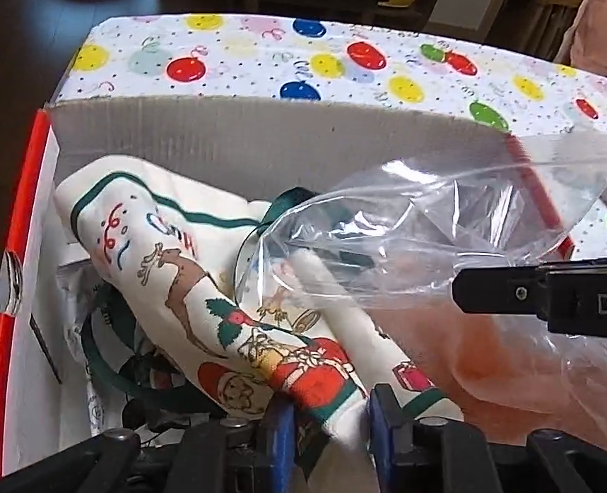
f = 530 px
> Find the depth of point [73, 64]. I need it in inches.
17.1 in
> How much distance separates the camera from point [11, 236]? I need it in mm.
191 mm
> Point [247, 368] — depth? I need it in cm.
13.4 cm
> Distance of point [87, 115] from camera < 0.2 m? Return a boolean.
false
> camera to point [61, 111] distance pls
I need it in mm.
243 mm
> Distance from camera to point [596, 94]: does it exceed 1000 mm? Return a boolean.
false
